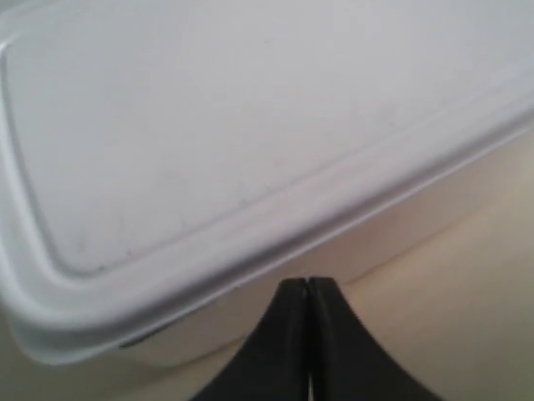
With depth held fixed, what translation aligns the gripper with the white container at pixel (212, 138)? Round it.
left 2 centimeters; up 4 centimeters
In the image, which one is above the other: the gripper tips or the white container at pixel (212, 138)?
the white container at pixel (212, 138)
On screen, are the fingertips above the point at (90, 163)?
no
